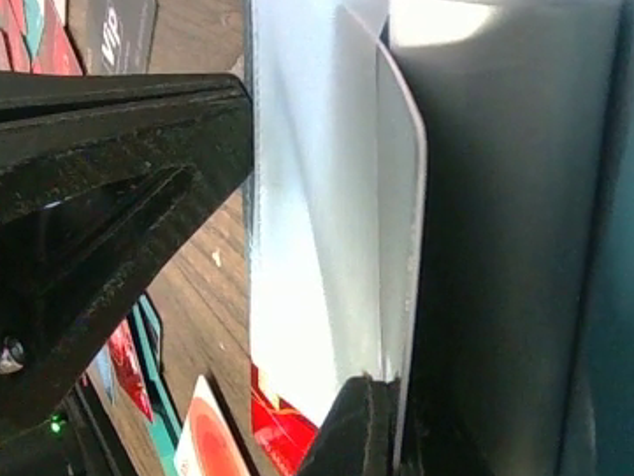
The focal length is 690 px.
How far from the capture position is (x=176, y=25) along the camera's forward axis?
181 mm

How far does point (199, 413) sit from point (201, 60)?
5.02 inches

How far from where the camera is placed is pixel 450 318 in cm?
8.6

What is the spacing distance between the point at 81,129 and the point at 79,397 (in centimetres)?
39.3

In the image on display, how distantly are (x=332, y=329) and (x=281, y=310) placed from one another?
0.020m

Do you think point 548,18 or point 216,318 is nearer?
point 548,18

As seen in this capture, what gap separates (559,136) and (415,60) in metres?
0.018

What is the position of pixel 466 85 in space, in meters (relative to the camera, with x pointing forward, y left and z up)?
(0.069, -0.016, 0.016)

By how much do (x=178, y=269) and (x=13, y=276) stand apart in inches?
3.51

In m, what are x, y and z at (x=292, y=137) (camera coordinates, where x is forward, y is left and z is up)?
(0.123, 0.004, 0.018)

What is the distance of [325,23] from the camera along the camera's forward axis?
0.102m

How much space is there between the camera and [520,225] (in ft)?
0.244

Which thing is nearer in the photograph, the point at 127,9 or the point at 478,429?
the point at 478,429

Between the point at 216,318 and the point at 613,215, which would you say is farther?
the point at 216,318

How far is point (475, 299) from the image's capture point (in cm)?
8.2

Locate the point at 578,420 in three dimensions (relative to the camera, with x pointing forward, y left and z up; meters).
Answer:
(0.087, -0.033, -0.023)

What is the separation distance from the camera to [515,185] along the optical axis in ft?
0.237

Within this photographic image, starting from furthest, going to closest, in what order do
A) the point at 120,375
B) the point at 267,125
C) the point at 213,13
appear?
the point at 120,375, the point at 213,13, the point at 267,125

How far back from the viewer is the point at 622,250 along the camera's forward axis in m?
0.073

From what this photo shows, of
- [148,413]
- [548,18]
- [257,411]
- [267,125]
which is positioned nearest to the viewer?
[548,18]

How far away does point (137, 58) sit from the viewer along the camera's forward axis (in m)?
0.214

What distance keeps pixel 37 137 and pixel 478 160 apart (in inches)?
3.04

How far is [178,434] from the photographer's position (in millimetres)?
286
